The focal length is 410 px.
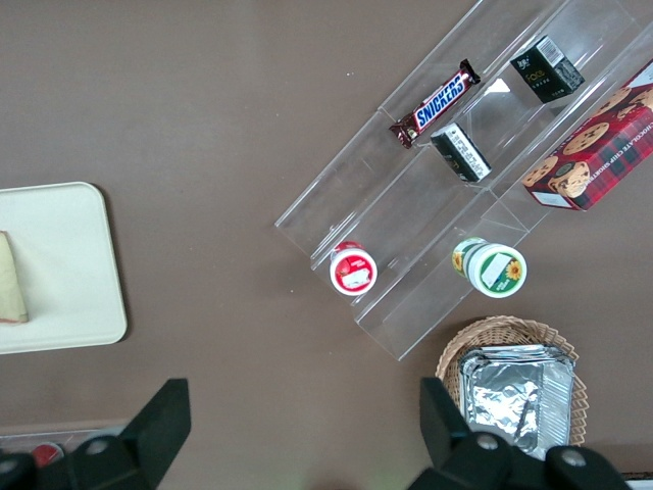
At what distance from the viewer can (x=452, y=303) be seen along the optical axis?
600mm

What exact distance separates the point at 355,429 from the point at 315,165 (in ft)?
1.444

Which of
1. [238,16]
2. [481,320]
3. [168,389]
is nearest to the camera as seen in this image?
[168,389]

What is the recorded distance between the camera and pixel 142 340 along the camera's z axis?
659 mm

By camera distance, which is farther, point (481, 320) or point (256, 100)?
point (481, 320)

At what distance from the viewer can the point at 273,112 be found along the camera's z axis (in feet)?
1.947

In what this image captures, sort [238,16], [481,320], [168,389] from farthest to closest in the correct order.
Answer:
1. [481,320]
2. [238,16]
3. [168,389]

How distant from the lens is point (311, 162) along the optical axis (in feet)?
1.991

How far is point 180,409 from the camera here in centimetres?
13.1

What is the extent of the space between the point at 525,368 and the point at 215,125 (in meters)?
0.588

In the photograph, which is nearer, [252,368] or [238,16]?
[238,16]

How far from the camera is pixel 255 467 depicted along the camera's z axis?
0.693m

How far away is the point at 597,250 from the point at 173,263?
25.88 inches

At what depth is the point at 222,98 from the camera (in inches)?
23.23

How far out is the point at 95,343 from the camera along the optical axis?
65.9 cm

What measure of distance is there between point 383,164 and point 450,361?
328 mm

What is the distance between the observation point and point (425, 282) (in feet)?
2.049

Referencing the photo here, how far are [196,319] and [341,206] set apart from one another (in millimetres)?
294

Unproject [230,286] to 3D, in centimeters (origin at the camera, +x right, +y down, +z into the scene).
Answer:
(-16.2, 7.0, 64.0)

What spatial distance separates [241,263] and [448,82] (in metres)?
0.390

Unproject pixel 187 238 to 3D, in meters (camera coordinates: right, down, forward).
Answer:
(-0.225, -0.006, 0.627)

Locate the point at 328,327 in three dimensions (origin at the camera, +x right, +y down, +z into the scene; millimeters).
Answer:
(-8, 137, 653)

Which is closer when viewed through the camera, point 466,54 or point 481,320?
point 466,54
